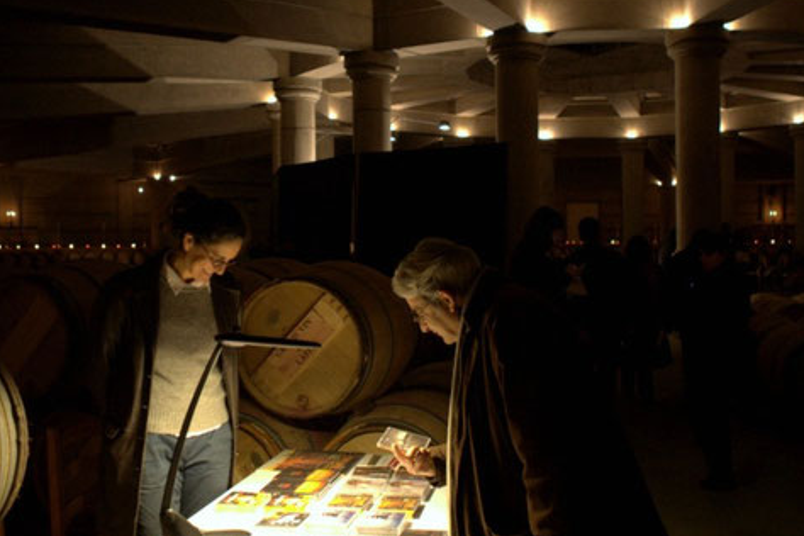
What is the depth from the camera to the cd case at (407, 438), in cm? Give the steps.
Edge pixels: (379, 435), (429, 447)
Physical size across the view ≈ 20.5 cm
Size in the image = sqrt((429 - 379)^2 + (447 - 435)^2) = 51 px
Focal length ≈ 730 px
Depth = focal length * physical size / size in the image = 730 * 20.5 / 51 = 293.4 cm
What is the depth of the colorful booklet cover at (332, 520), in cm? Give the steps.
Edge pixels: (306, 520), (355, 520)
Physical size across the view ≈ 17.1 cm
Size in the image = 355 - 306 = 49 px
Depth = focal length * physical size / size in the image = 730 * 17.1 / 49 = 254.8 cm
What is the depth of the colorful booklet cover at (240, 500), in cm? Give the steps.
Edge pixels: (219, 500), (268, 502)
Physical size across the view ≈ 18.4 cm
Size in the image = sqrt((268 - 219)^2 + (502 - 500)^2) = 49 px
Depth = focal length * physical size / size in the image = 730 * 18.4 / 49 = 274.1 cm
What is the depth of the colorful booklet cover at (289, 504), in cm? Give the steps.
Edge pixels: (267, 504), (310, 505)
Physical size across the view ≈ 16.1 cm
Size in the image = sqrt((310 - 267)^2 + (505 - 504)^2) = 43 px
Depth = focal length * physical size / size in the image = 730 * 16.1 / 43 = 273.3 cm
